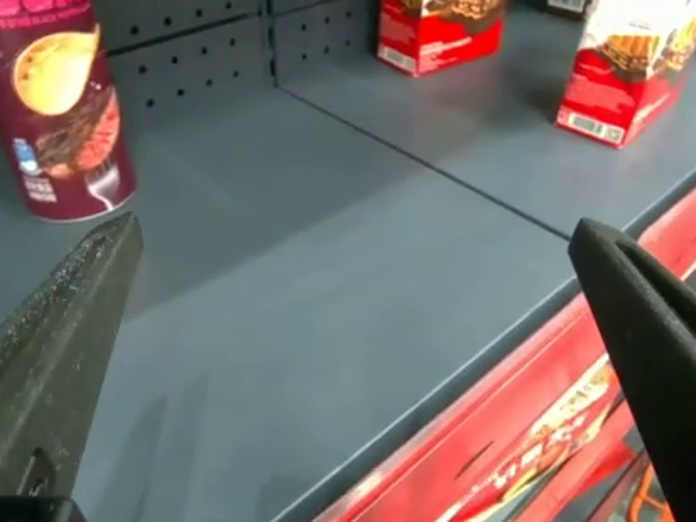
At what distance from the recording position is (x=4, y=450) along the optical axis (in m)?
0.066

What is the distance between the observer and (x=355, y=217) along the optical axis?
0.315 m

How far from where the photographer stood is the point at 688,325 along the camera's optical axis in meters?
0.094

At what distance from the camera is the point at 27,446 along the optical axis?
7.1cm

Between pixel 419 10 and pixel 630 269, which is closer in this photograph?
pixel 630 269

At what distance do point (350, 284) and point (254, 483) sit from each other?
110mm

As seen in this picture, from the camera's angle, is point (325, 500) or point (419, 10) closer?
point (325, 500)

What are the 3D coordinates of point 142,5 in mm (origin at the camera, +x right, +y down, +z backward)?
(-125, -155, -328)

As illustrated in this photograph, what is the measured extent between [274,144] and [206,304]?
0.481ft

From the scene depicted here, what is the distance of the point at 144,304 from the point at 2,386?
18.8 centimetres

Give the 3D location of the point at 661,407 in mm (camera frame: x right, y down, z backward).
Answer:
(51, 24, -93)

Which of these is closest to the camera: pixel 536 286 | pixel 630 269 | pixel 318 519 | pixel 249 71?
pixel 630 269

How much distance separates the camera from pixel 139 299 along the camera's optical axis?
258mm

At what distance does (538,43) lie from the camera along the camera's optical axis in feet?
1.726

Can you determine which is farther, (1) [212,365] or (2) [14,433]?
(1) [212,365]

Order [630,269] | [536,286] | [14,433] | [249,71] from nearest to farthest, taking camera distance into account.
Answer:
1. [14,433]
2. [630,269]
3. [536,286]
4. [249,71]

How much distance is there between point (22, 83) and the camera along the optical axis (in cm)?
25.3

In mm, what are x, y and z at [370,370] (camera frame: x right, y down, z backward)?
(9, 47, -238)

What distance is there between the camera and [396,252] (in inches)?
11.59

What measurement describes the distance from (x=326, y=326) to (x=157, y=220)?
11.9 cm

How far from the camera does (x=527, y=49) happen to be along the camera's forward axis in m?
0.512

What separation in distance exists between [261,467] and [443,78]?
1.174ft

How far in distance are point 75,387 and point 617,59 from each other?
39.2cm
